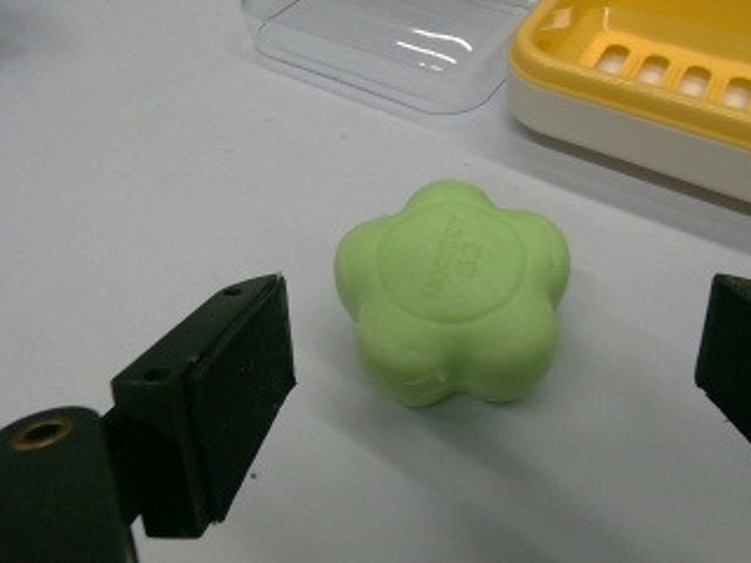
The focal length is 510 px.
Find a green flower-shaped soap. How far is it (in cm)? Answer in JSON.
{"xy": [451, 268], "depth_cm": 12.9}
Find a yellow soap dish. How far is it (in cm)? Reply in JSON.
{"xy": [749, 95], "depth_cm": 20.4}
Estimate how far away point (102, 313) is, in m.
0.168
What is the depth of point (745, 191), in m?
0.170
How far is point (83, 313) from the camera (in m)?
0.168
